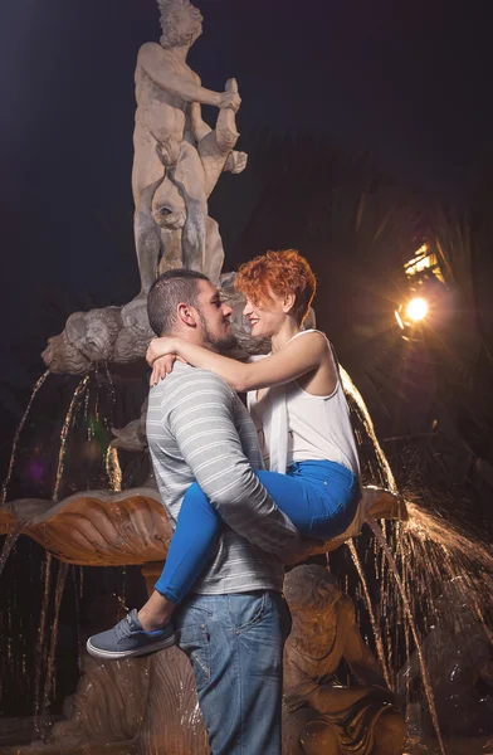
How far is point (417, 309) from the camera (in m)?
9.523
